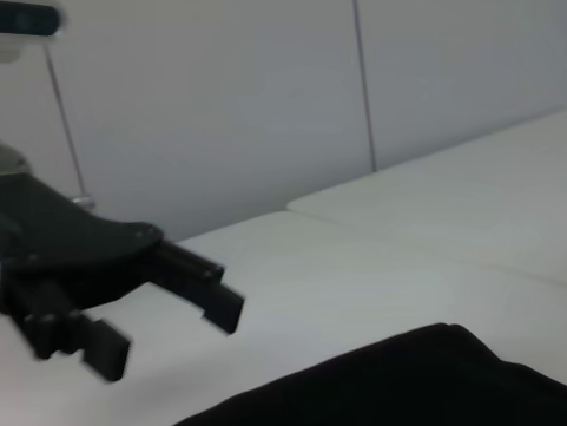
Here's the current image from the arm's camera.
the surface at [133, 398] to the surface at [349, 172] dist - 60.4 cm
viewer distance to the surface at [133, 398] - 48.5 cm
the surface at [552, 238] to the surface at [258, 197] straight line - 42.9 cm
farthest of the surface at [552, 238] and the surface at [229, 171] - The surface at [229, 171]
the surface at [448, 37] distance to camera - 105.8 cm
